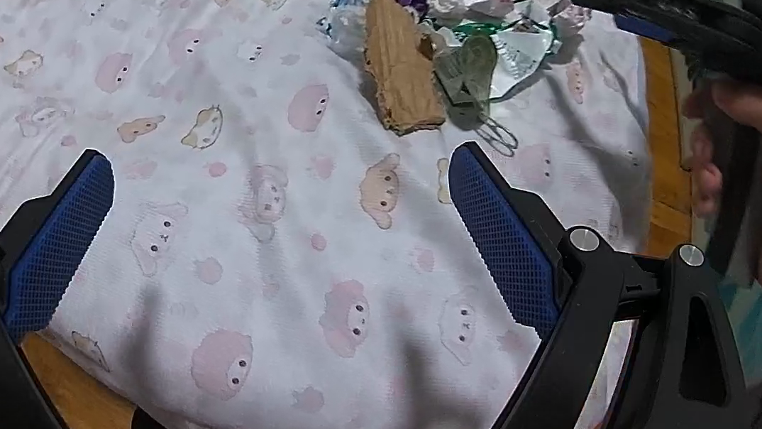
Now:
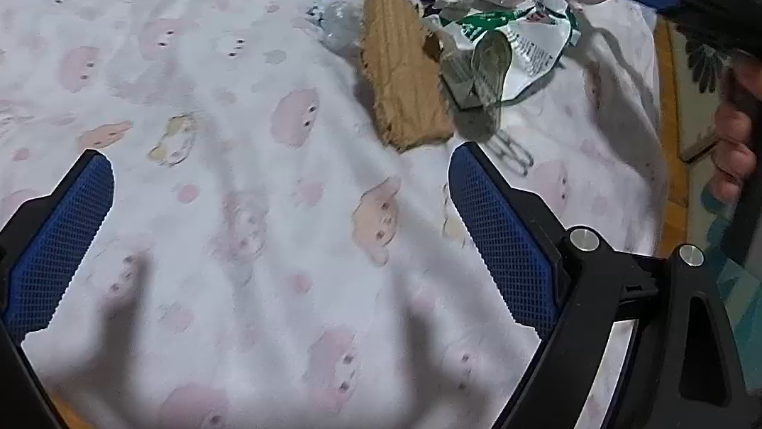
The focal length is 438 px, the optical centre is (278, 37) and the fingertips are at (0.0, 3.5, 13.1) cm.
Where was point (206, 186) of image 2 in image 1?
[232, 163]
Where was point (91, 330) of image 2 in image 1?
[133, 285]
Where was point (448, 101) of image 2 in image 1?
[441, 93]
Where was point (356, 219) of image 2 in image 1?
[363, 189]
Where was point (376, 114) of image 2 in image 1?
[378, 102]
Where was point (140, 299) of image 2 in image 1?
[176, 256]
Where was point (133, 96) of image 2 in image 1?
[164, 95]
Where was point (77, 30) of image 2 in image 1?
[111, 40]
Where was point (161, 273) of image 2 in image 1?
[194, 234]
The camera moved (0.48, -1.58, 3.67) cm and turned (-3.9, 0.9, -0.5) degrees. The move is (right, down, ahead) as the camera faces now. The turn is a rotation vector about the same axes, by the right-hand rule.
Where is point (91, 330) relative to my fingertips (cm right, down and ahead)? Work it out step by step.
Same point in image 1: (133, 285)
Lens distortion: too large to triangulate
Depth ~ 12.6 cm
Right of the camera ~ -7.0 cm
Down from the camera ~ 11.0 cm
Offset = (right, down, depth) - fingertips = (-7.0, 11.0, 12.6) - (0.0, 3.5, 13.1) = (-7.0, 7.5, -0.5) cm
If I closed now, would that point be between the fingertips? no
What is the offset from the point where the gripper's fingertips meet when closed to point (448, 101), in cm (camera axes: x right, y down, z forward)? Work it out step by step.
Same point in image 1: (441, 93)
Lens distortion: small
Corrected for the turn = (441, 93) rotated by (3.9, -0.9, 0.5) degrees = (432, 64)
Shift in y = 64 - 101 = -37 px
Pixels from centre = 64 - 37 = 27 px
Depth = (focal length * move down - pixels from centre * move ahead) / shift = (438 * (-1.58) - 27 * 3.67) / (-37) = (-692.04 - 99.09) / (-37) = -791.13 / (-37) = 21.4 cm
Right of the camera ~ 8.9 cm
Down from the camera ~ 3.3 cm
Offset = (right, down, depth) - fingertips = (8.9, 3.3, 21.4) - (0.0, 3.5, 13.1) = (8.9, -0.2, 8.3) cm
If I closed now, would that point be between the fingertips? no
